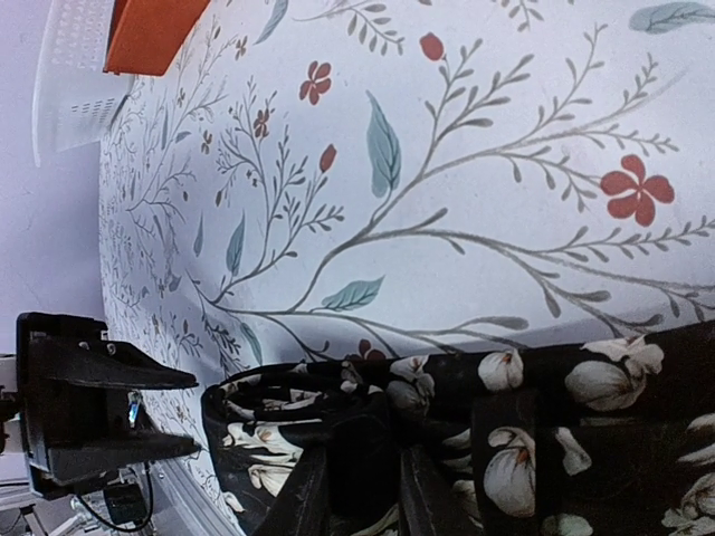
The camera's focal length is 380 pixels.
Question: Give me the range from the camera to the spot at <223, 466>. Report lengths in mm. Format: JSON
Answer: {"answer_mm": 107}

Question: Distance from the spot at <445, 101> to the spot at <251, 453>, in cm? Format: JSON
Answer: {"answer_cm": 10.9}

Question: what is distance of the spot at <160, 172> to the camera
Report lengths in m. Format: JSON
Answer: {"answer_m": 0.250}

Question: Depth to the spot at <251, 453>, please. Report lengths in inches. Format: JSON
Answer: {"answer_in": 3.8}

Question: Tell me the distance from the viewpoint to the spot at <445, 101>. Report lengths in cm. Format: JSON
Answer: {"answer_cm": 8.9}

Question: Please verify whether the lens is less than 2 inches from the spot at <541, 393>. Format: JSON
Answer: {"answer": false}

